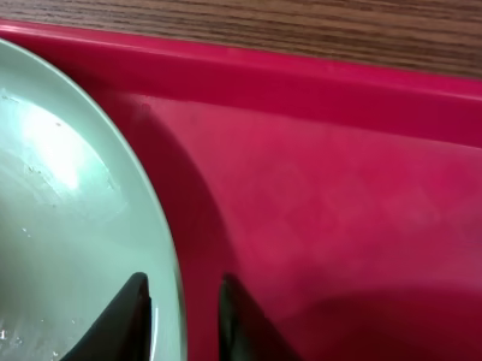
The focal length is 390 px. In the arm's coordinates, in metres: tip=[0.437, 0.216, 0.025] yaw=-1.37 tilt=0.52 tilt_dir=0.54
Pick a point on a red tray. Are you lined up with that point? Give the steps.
Red tray: at (362, 183)
Going straight down, the gripper lands at: (201, 262)
Error right in the picture ~ 0.048 m
Error up in the picture ~ 0.026 m
Picture right, in the arm's axes = (cos(yaw), sin(yaw)) = (cos(-1.37), sin(-1.37)) = (0.199, -0.980)
Picture up, in the arm's axes = (-sin(yaw), cos(yaw)) = (0.980, 0.199)
Move = error right * picture right + error up * picture up = 0.048 * (0.199, -0.980) + 0.026 * (0.980, 0.199) = (0.035, -0.042) m
Target = tip + move = (0.437, 0.216) + (0.035, -0.042) = (0.472, 0.174) m
Length of the move = sqrt(0.035**2 + (-0.042)**2) = 0.055 m
Lined up (within 0.02 m)? 0.055 >= 0.02, so no
